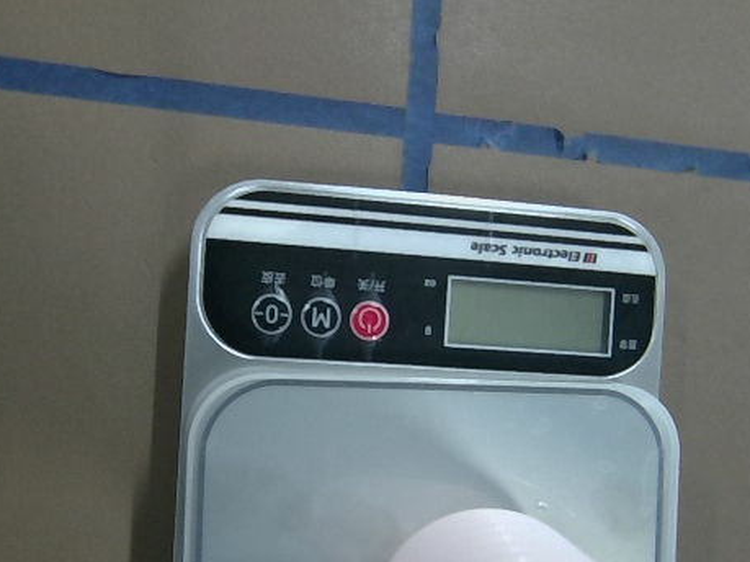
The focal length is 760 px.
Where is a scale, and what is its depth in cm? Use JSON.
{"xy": [409, 360], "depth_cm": 22.6}
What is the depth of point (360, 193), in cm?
22.3
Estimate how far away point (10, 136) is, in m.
0.23
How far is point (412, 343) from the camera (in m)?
0.23
